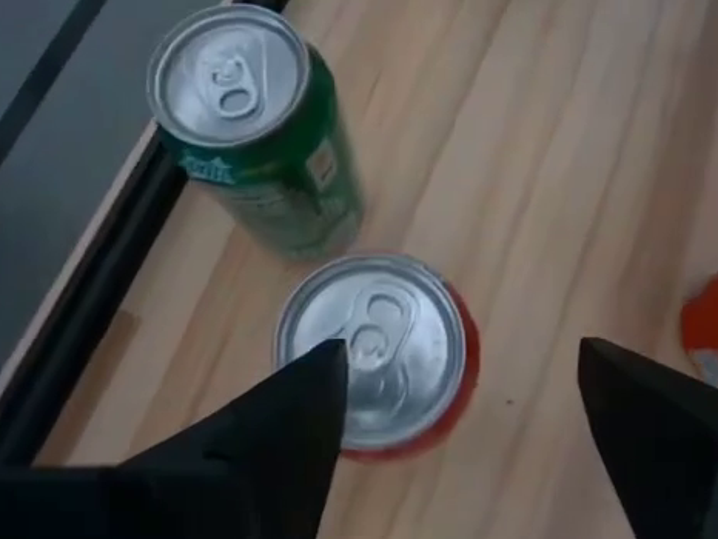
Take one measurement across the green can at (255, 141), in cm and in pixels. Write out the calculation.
Real size: about 5.8 cm
Opposite edges: (209, 188), (329, 68)
Size in the image = sqrt((329 - 209)^2 + (188 - 68)^2) = 170 px
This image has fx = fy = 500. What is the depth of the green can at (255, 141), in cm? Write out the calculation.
Depth = focal length * real size / size in the image = 500 * 5.8 / 170 = 17.1 cm
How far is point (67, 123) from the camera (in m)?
1.296
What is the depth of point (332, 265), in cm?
14.5
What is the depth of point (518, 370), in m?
0.254
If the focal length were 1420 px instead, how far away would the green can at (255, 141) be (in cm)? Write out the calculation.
Depth = focal length * real size / size in the image = 1420 * 5.8 / 170 = 48.4 cm
